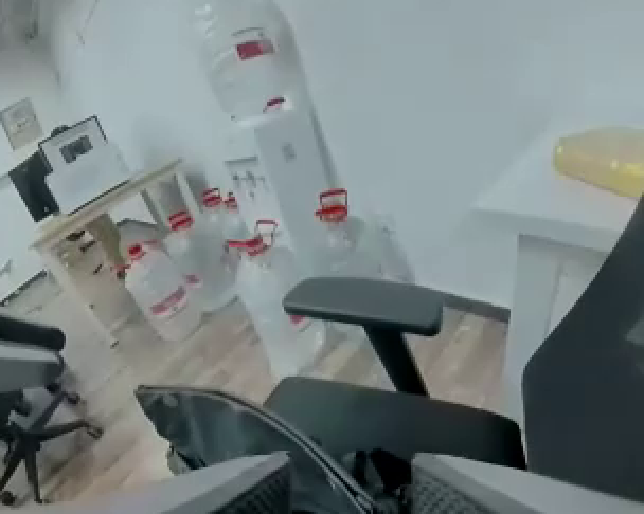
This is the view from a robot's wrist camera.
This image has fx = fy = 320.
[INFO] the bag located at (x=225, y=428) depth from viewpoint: 12 in.
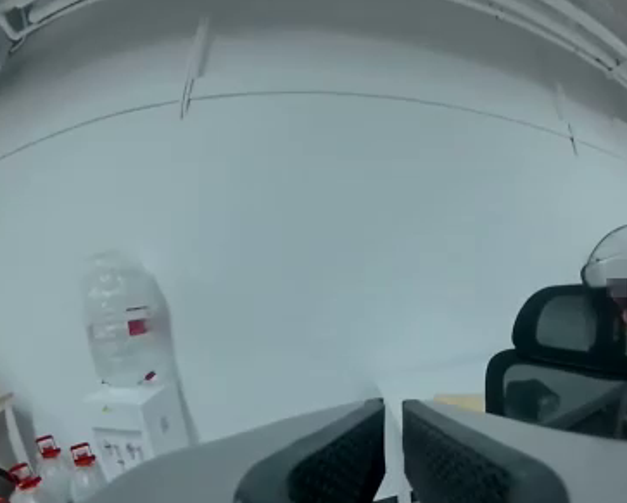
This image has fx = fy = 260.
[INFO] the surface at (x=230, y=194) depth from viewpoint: 51 in.
